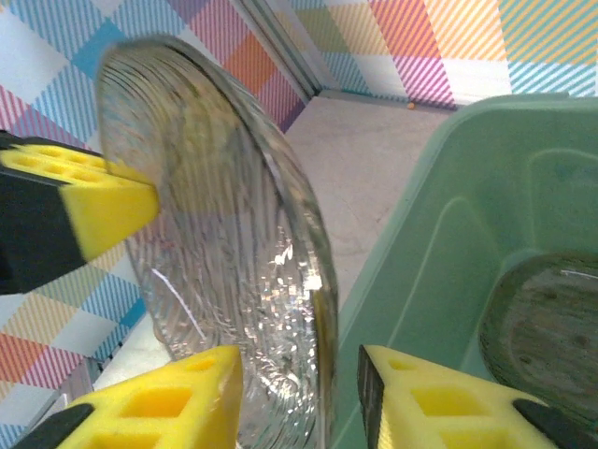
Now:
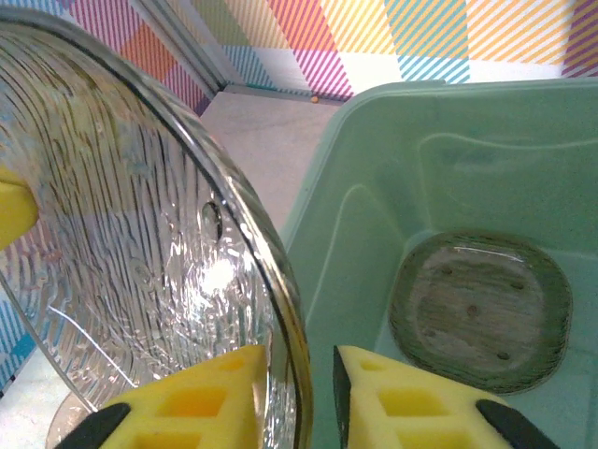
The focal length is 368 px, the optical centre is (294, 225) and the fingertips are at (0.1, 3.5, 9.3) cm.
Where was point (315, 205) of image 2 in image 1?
[415, 215]
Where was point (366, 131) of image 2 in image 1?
[473, 144]
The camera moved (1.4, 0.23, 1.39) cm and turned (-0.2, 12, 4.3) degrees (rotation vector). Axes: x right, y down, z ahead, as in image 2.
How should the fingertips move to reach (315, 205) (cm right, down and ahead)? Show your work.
Same point in image 1: (415, 215)
Lens distortion: small
With the camera's turn undone = (415, 215) rotated by (0.2, -12, -4.3) degrees = (333, 208)
Parallax in x = 333 - 315 = 18 px
Pixels from centre = 333 - 294 = 39 px
Depth = (focal length * move right - pixels from centre * move ahead) / parallax = (368 * 1.4 - 39 * 1.39) / 18 = (515.2 - 54.21) / 18 = 460.99 / 18 = 25.6 cm
Right of the camera = (x - centre x) * depth / focal length = (315 - 294) * 25.6 / 368 = 1.5 cm
Down from the camera = (y - centre y) * depth / focal length = (205 - 225) * 25.6 / 368 = -1.4 cm
From the fingertips = (right, down, depth) - fingertips = (1.5, -1.4, 25.6) - (0.1, 3.5, 9.3) = (1.4, -4.9, 16.3) cm
Is that point where the fingertips would close? no
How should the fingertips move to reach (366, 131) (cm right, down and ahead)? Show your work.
Same point in image 1: (473, 144)
Lens distortion: small, but the shift is too small to rely on once the turn is undone
Estimated depth ~ 28.1 cm
Right of the camera = (x - centre x) * depth / focal length = (366 - 294) * 28.1 / 368 = 5.5 cm
Down from the camera = (y - centre y) * depth / focal length = (131 - 225) * 28.1 / 368 = -7.2 cm
From the fingertips = (right, down, depth) - fingertips = (5.5, -7.2, 28.1) - (0.1, 3.5, 9.3) = (5.4, -10.7, 18.8) cm
Is that point where the fingertips would close? no
